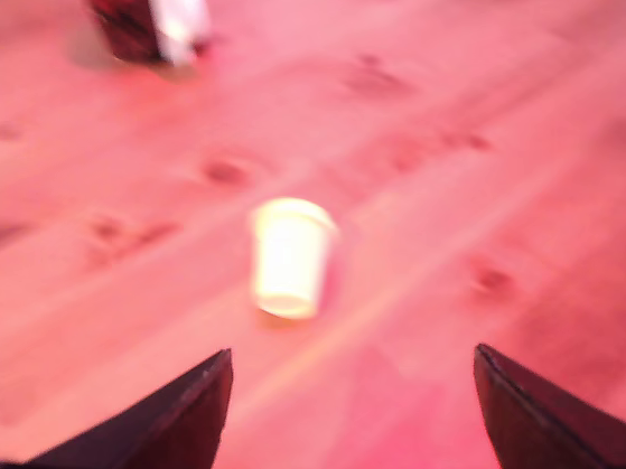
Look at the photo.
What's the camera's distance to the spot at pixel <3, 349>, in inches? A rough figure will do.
8 inches.
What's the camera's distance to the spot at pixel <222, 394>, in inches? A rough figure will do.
5 inches.
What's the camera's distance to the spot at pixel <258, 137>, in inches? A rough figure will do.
12 inches.
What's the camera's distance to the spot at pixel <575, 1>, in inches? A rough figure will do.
17 inches.
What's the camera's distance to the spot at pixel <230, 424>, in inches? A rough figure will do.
7 inches.
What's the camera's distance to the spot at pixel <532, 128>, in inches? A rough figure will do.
12 inches.
